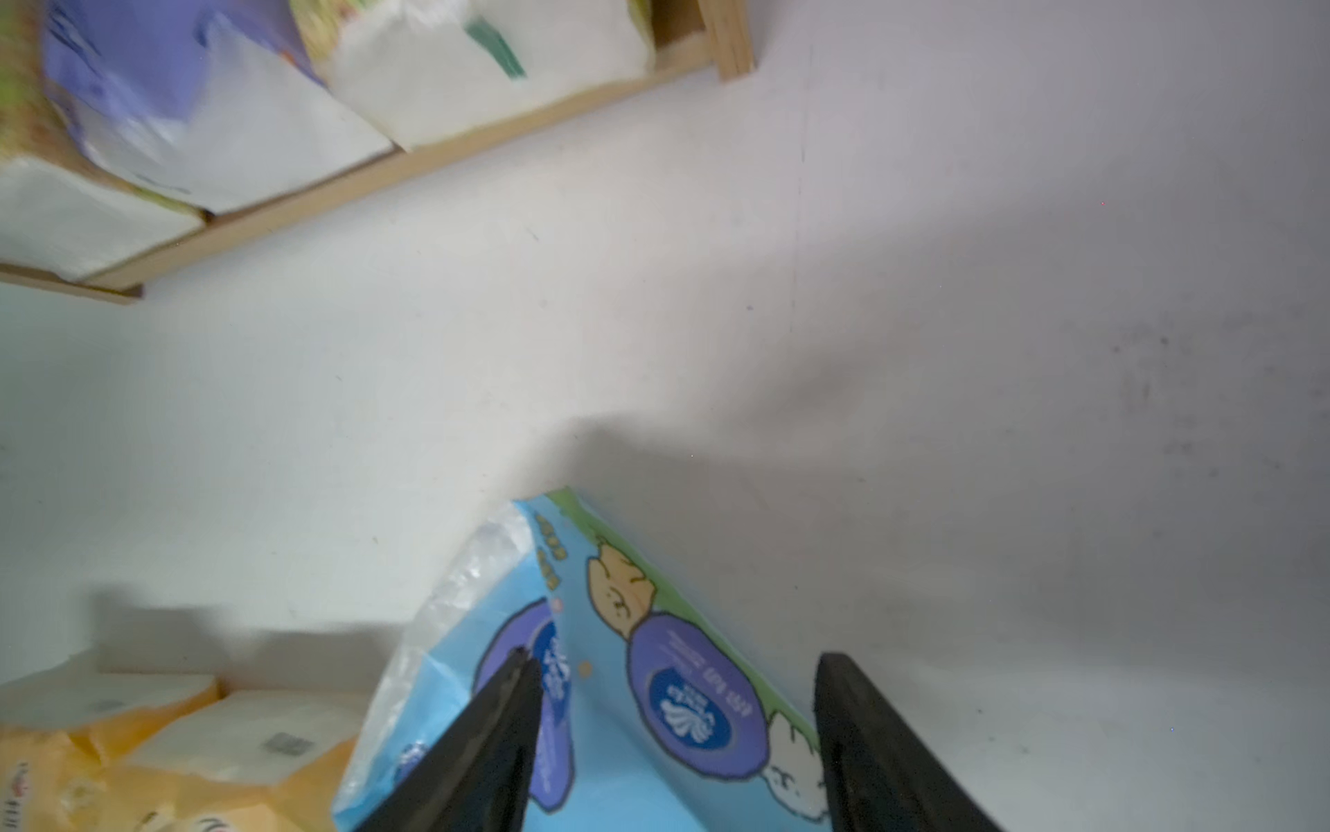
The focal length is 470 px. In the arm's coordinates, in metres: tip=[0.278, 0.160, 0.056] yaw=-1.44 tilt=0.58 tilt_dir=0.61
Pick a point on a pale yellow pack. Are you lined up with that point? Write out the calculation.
Pale yellow pack: at (242, 769)
Going straight down, the gripper lands at: (719, 594)
Offset right in the image ≈ -0.146 m
Offset up in the image ≈ -0.053 m
Image right, in the arm's axes = (cos(yaw), sin(yaw)) = (cos(-1.44), sin(-1.44)) = (0.130, -0.991)
Image up, in the arm's axes = (-sin(yaw), cos(yaw)) = (0.991, 0.130)
Move = offset right × image right + offset up × image up = -0.146 × (0.130, -0.991) + (-0.053) × (0.991, 0.130) = (-0.072, 0.138) m
Target = tip + move = (0.278, 0.160) + (-0.072, 0.138) = (0.206, 0.298) m
Length of the move = √((-0.072)² + 0.138²) = 0.156 m
Lined up (within 0.02 m)? 0.156 ≥ 0.02, so no
